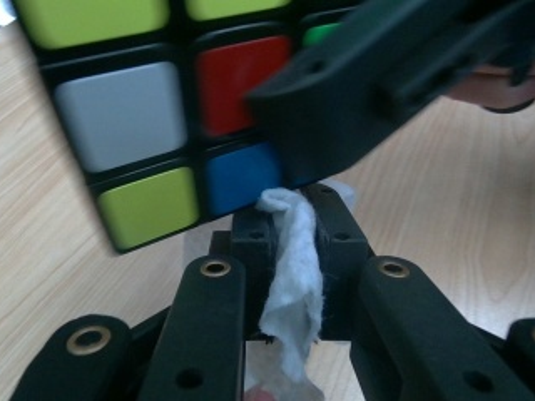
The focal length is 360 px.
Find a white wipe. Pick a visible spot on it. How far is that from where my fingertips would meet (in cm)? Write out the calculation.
Where the fingertips would meet: at (280, 225), depth ≈ 11.4 cm
White wipe: at (293, 276), depth ≈ 8.7 cm
Ahead = object depth − fingertip depth = 8.7 − 11.4 = -2.7 cm
Right of the fingertips ≈ 0.1 cm
Down from the fingertips ≈ 1.1 cm
Distance = √(ahead² + right² + down²) = √((-2.7)² + 0.1² + 1.1²) = 2.9 cm
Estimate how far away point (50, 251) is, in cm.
21.1
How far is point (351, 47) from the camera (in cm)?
4.6
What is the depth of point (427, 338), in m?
0.06
